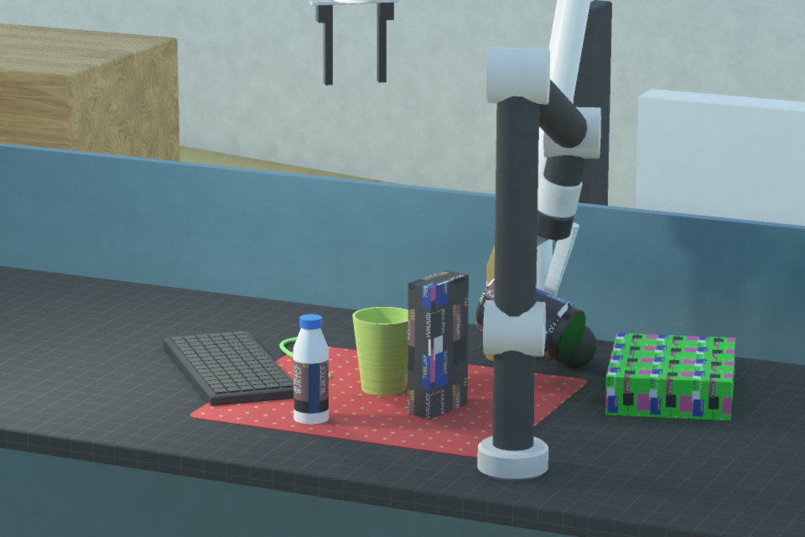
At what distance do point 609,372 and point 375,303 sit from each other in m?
0.781

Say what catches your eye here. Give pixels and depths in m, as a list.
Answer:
- bottle [310, 372]: 3.690 m
- box [438, 344]: 3.715 m

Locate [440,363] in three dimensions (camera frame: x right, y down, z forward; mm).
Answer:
(52, 130, 3727)

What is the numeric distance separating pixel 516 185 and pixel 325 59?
713 millimetres

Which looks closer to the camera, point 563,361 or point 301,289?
point 563,361

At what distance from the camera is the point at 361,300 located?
4.466m

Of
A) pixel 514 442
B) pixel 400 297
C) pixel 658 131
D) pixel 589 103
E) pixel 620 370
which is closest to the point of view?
pixel 514 442

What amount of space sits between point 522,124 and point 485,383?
0.598 meters

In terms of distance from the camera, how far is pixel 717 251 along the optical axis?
165.11 inches

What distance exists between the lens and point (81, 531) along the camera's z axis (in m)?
4.803

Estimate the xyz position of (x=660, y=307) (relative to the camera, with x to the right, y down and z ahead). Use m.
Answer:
(0.402, 0.061, 4.254)

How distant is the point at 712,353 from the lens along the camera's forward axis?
12.611 ft

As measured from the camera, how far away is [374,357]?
12.510 ft

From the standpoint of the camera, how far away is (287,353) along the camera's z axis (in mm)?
4018

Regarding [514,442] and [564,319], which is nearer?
[514,442]

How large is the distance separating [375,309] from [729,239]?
2.069 feet

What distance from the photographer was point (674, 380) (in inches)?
146.71

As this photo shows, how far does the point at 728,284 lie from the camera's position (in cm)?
420.0
